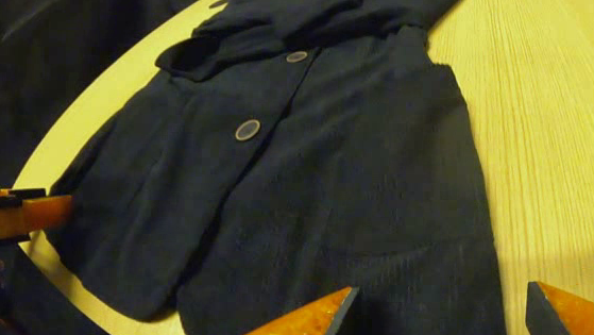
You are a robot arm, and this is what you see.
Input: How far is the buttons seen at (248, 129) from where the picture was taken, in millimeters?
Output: Roughly 272 millimeters.
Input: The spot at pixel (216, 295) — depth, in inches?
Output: The camera is 7.3 inches from the spot at pixel (216, 295).
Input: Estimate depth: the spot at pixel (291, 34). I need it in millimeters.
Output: About 336 millimeters from the camera.
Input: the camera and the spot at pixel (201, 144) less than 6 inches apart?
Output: No
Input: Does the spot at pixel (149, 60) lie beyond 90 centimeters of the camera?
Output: No
